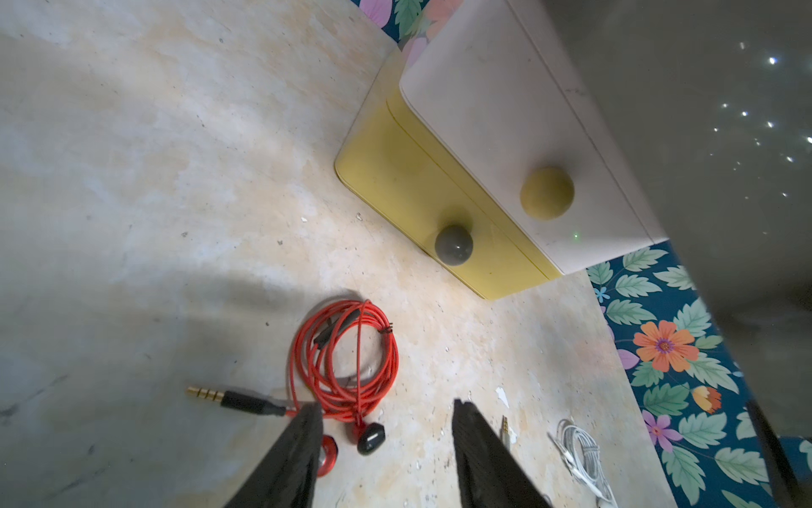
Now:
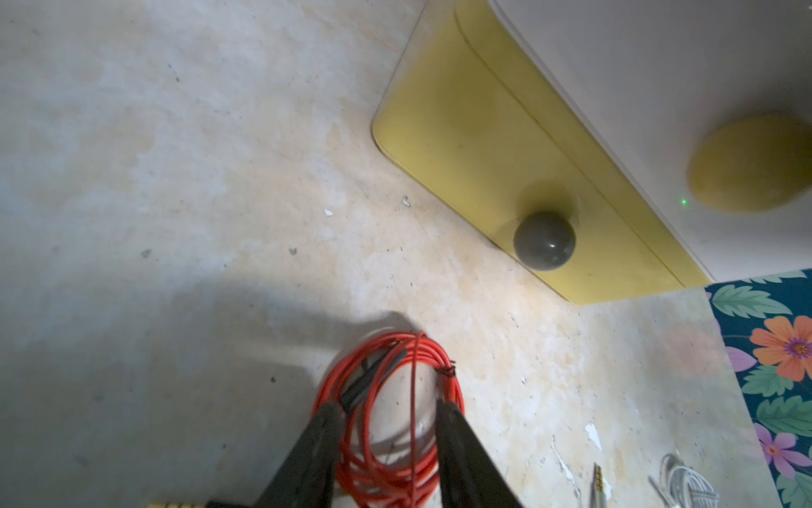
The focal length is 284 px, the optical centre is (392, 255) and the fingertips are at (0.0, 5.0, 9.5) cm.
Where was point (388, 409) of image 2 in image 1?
[346, 354]
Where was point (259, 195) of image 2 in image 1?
[256, 204]
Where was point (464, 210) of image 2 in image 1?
[401, 225]
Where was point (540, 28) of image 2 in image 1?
[436, 117]
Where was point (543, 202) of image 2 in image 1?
[453, 219]
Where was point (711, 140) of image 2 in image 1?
[528, 180]
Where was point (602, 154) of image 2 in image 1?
[480, 188]
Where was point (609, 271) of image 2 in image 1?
[502, 269]
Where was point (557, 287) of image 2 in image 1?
[471, 285]
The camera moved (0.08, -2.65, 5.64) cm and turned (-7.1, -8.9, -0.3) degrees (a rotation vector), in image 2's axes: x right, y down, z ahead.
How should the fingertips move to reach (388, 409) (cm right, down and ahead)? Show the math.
Same point in image 1: (346, 354)
Lens distortion: small
With the camera's turn undone = (346, 354) rotated by (7.1, 8.9, 0.3) degrees = (391, 315)
Shift in y = 315 - 409 = -94 px
Pixels from centre = 315 - 255 = 60 px
Depth = (focal length · move down - pixels from centre · move ahead) / shift = (284 · (-2.65) - 60 · 5.64) / (-94) = (-752.6 - 338.4) / (-94) = -1091 / (-94) = 11.6 cm
Right of the camera ≈ -0.2 cm
Down from the camera ≈ 5.9 cm
Offset = (right, down, depth) - fingertips = (-0.2, 5.9, 11.6) - (0.0, 5.0, 9.5) = (-0.2, 0.9, 2.1) cm
Between the fingers? maybe
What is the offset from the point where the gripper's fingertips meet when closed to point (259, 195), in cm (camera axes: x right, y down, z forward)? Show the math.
Same point in image 1: (256, 204)
Lens distortion: small
With the camera's turn undone = (256, 204) rotated by (7.1, 8.9, 0.3) degrees = (304, 170)
Shift in x = 304 - 259 = 45 px
Pixels from centre = 304 - 392 = -88 px
Depth = (focal length · move right - pixels from centre · move ahead) / shift = (284 · 0.08 - (-88) · 5.64) / 45 = (22.72 - (-496.32)) / 45 = 519.04 / 45 = 11.5 cm
Right of the camera = (x - centre x) · depth / focal length = (259 - 392) · 11.5 / 284 = -5.4 cm
Down from the camera = (y - centre y) · depth / focal length = (195 - 255) · 11.5 / 284 = -2.4 cm
Offset = (right, down, depth) - fingertips = (-5.4, -2.4, 11.5) - (0.0, 5.0, 9.5) = (-5.4, -7.4, 2.0) cm
Between the fingers? no
